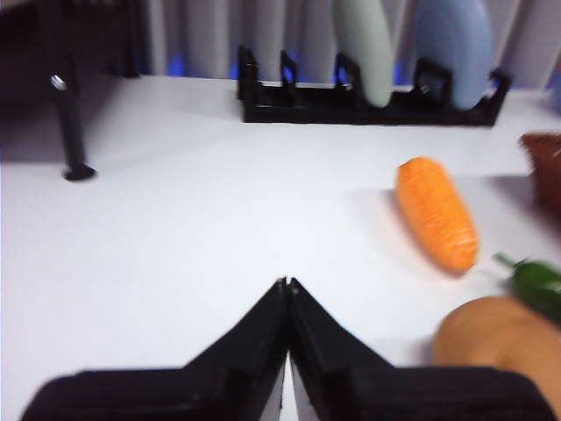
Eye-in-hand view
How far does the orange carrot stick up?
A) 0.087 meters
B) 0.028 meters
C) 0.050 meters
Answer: C
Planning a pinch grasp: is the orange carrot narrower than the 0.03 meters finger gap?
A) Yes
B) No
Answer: B
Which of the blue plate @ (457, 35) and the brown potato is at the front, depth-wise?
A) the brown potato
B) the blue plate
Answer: A
